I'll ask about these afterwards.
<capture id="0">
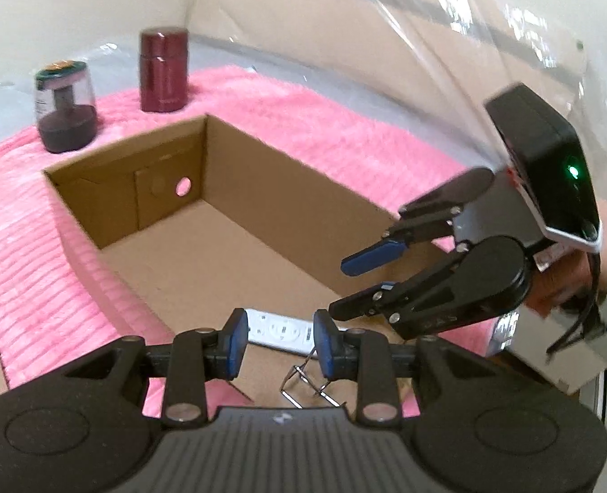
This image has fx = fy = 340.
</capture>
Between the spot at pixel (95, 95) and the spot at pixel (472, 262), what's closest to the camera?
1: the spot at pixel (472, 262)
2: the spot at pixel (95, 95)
1: the spot at pixel (472, 262)
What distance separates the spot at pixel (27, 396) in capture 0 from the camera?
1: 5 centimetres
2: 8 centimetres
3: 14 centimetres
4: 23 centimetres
1: 5 centimetres
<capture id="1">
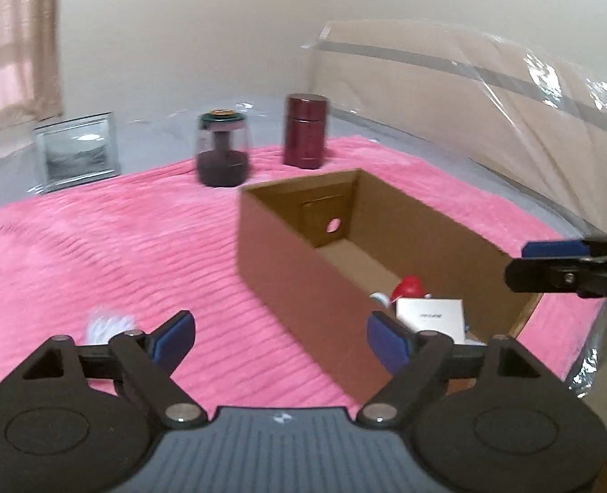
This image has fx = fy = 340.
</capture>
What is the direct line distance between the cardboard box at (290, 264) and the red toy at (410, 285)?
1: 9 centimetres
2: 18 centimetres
2: 18 centimetres
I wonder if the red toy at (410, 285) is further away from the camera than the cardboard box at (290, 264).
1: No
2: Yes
2: Yes
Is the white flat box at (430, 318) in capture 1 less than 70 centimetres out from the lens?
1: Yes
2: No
1: Yes
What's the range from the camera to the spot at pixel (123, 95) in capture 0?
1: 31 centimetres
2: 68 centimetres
2: 68 centimetres
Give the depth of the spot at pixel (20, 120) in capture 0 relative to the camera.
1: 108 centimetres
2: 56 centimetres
2: 56 centimetres
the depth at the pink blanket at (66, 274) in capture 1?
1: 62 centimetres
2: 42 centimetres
2: 42 centimetres
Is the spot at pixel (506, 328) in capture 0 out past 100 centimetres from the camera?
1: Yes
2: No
2: No
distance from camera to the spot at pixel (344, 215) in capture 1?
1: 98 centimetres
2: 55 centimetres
2: 55 centimetres
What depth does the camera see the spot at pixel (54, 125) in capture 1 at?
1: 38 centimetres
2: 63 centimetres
2: 63 centimetres
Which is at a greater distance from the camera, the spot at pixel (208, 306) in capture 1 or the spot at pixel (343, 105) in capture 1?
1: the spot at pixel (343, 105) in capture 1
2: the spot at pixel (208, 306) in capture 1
1: the spot at pixel (343, 105) in capture 1
